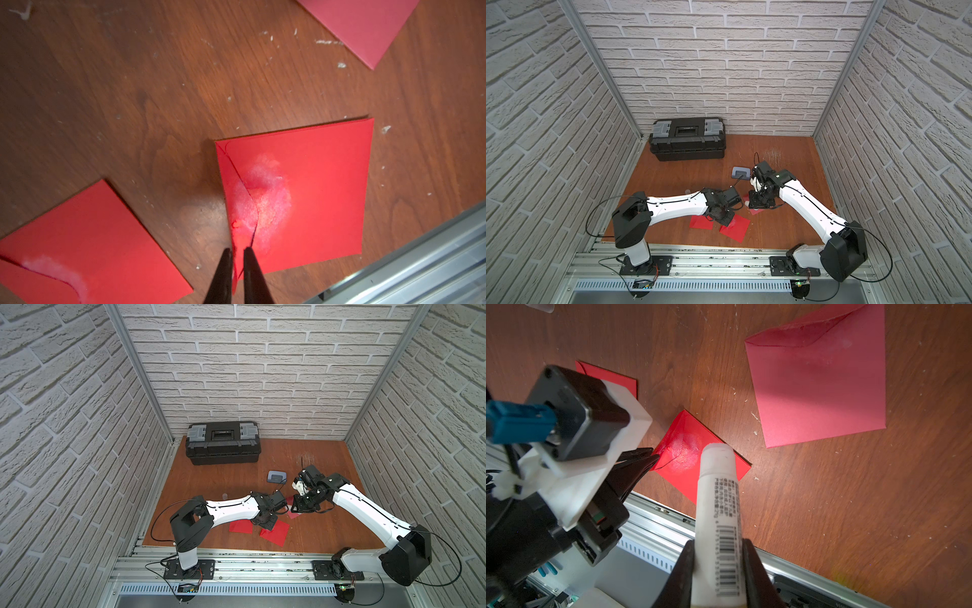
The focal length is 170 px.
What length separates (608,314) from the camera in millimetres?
206

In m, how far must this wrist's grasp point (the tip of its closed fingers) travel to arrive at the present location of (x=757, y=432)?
0.130

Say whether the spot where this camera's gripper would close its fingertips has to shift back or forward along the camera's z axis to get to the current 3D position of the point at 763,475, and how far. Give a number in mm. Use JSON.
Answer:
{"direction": "forward", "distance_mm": 114}

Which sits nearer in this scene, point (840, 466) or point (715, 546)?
point (715, 546)

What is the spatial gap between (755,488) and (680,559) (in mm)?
161

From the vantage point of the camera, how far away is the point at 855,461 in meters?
0.171

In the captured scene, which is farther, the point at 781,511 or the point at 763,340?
the point at 781,511

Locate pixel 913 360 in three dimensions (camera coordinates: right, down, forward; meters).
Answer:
(0.153, -0.069, 0.135)

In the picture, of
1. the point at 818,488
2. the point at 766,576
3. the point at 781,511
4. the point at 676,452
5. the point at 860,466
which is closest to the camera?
the point at 766,576

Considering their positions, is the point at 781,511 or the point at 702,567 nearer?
the point at 702,567

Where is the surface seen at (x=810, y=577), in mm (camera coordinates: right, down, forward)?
(123, 160, 236)

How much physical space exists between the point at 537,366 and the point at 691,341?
277mm

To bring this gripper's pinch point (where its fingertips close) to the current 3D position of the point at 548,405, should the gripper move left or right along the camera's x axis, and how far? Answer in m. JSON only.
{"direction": "left", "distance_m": 0.096}

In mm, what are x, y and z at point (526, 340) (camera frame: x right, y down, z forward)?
(-300, -163, 260)

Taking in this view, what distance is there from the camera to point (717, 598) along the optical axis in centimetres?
6.3

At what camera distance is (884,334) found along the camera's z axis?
13.6cm

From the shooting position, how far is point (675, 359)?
0.647 ft

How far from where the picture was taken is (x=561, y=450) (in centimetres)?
9.2

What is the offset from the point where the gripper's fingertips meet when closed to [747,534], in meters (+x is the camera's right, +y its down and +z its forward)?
(0.036, 0.058, 0.152)

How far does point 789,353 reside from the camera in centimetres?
16.0

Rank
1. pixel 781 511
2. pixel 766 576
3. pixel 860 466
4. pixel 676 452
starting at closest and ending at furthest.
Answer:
pixel 766 576
pixel 860 466
pixel 781 511
pixel 676 452

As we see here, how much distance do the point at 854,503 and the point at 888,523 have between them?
3.7cm

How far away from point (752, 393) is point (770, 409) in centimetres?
2.4

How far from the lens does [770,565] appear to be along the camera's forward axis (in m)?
0.248

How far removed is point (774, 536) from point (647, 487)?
20.9 cm

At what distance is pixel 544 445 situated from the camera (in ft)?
0.305

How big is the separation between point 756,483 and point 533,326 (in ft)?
1.263
